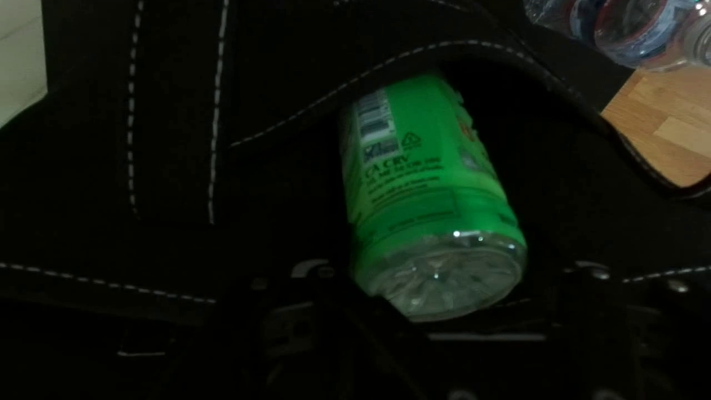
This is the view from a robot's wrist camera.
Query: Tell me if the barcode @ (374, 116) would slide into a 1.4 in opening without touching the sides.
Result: yes
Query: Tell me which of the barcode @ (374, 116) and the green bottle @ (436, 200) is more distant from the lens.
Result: the barcode
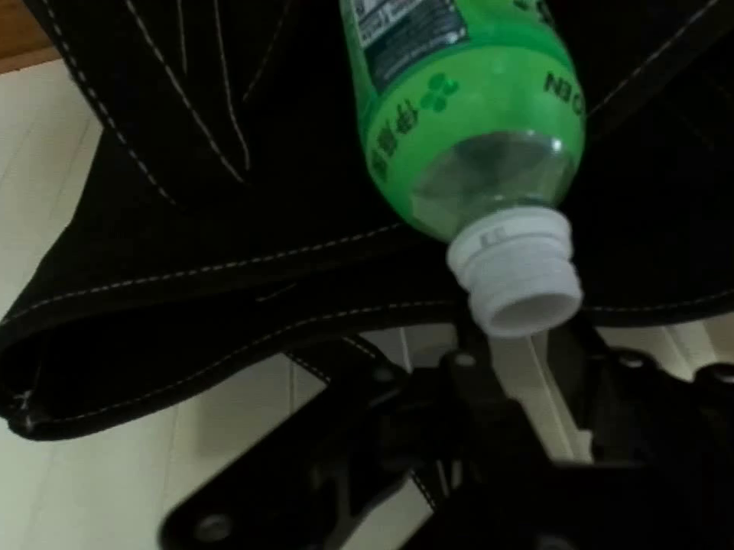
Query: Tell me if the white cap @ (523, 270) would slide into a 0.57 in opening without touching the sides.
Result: no
